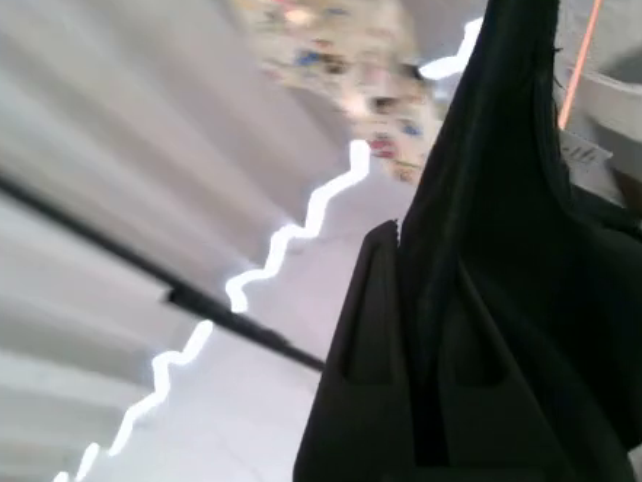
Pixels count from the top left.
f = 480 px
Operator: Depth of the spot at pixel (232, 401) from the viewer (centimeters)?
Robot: The depth is 131.5 centimeters.
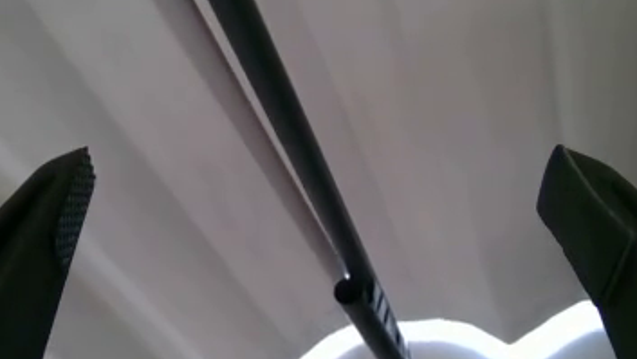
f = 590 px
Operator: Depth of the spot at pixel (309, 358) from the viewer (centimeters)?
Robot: The depth is 118.9 centimeters.
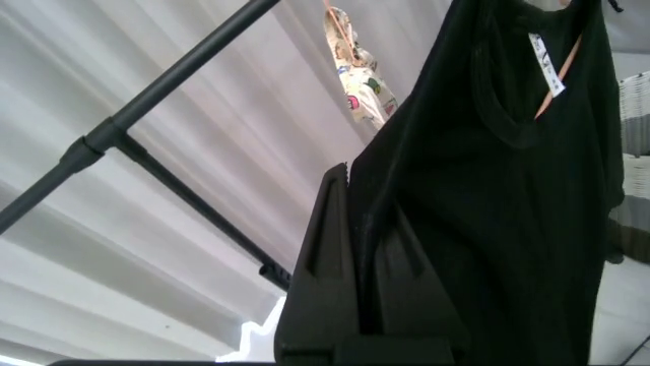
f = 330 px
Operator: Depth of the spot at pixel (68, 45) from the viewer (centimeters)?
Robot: The depth is 65.5 centimeters.
